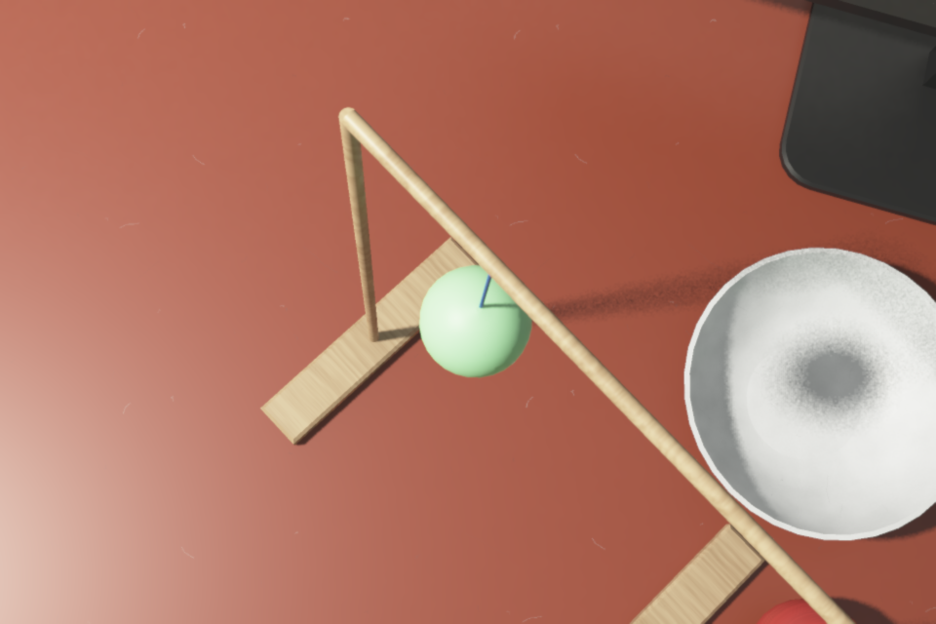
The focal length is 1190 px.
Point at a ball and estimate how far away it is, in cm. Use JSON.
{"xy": [472, 327], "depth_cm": 43.3}
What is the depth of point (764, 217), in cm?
78.1
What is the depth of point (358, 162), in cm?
41.9
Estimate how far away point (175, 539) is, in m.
0.716
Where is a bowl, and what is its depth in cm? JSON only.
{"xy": [819, 393], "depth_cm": 75.3}
